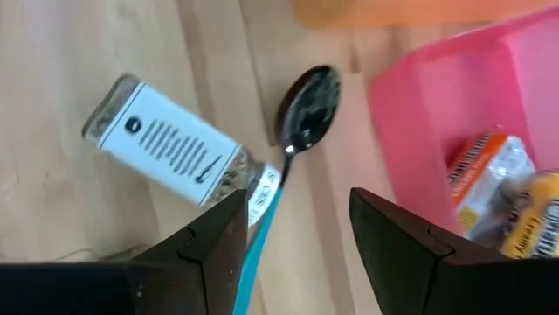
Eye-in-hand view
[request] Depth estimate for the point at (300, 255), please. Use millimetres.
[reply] 225mm
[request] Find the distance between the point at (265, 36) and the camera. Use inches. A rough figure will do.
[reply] 8in
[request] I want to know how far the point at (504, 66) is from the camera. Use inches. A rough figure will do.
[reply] 11in
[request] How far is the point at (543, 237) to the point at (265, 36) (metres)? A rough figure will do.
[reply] 0.23m
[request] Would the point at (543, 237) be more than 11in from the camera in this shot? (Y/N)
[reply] N
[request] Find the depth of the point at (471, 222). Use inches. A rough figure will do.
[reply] 8in
